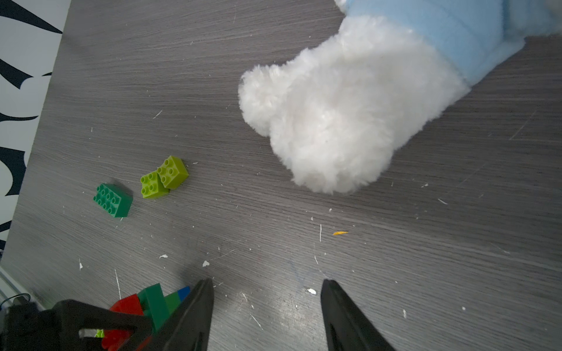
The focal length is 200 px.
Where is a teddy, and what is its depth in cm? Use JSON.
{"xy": [338, 106], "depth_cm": 8.1}
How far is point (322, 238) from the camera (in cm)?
20.8
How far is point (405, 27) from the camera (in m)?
0.126
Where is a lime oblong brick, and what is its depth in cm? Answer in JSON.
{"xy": [172, 172], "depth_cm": 27.1}
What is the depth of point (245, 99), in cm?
19.3
